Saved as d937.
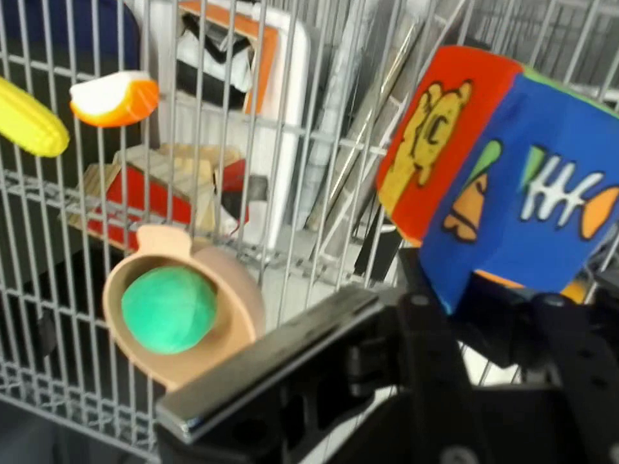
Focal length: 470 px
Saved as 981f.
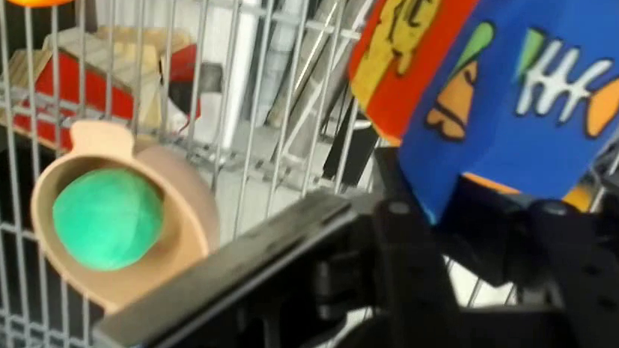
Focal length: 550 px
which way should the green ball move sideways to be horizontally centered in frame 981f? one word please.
Right.
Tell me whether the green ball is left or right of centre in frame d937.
Left.
